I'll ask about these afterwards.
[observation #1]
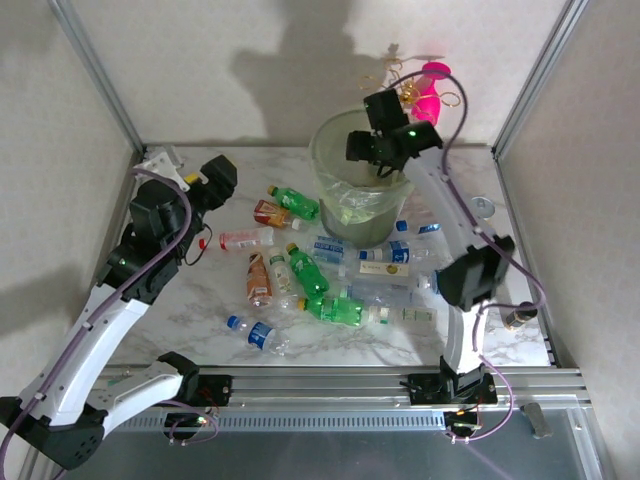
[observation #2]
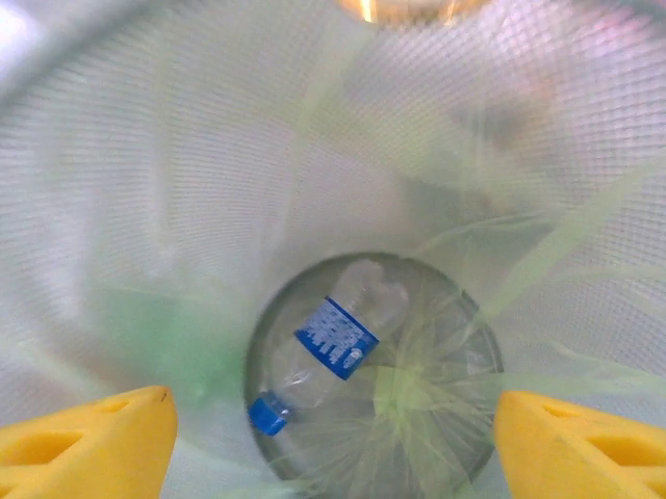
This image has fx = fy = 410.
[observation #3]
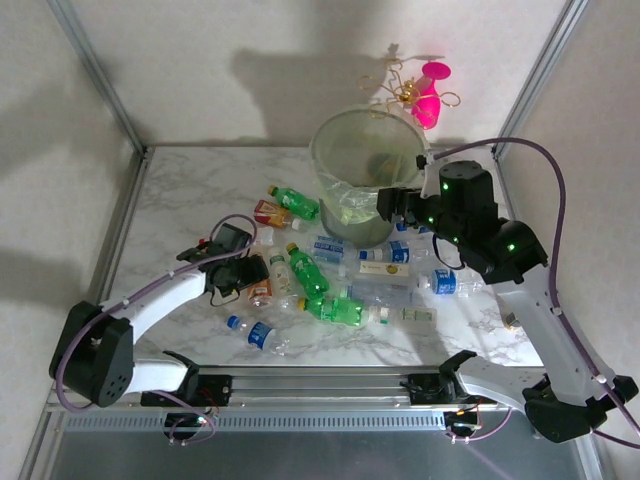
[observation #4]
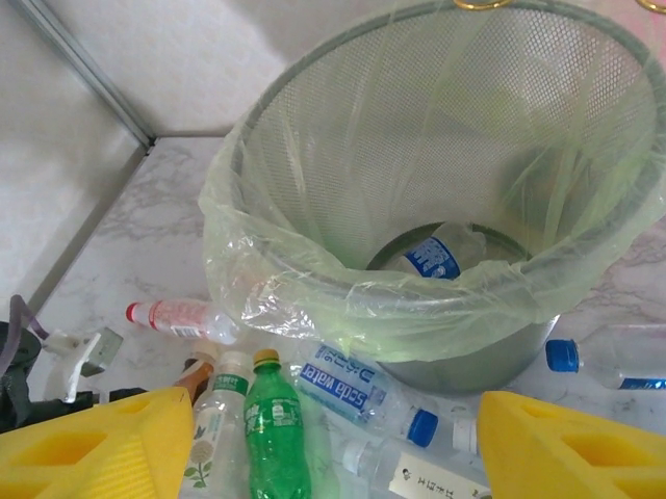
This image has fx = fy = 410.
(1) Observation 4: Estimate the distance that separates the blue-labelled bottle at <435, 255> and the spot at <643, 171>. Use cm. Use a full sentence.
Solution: Measured point to point, the blue-labelled bottle at <435, 255> and the spot at <643, 171> are 27.0 cm apart.
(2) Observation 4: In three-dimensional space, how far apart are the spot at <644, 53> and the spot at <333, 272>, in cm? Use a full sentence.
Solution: Measured point to point, the spot at <644, 53> and the spot at <333, 272> are 22.4 cm apart.
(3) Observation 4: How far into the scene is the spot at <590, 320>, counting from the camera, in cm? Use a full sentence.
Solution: Relative to the camera, the spot at <590, 320> sits at a depth of 42.5 cm.
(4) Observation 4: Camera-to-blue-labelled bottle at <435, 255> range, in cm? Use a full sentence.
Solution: Along the camera's viewing axis, the blue-labelled bottle at <435, 255> is 45.4 cm out.
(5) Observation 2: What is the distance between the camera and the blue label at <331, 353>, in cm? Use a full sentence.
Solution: Judging by eye, the blue label at <331, 353> is 30.6 cm from the camera.
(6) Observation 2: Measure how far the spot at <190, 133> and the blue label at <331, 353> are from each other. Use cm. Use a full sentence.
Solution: The real-world distance between the spot at <190, 133> and the blue label at <331, 353> is approximately 19.8 cm.
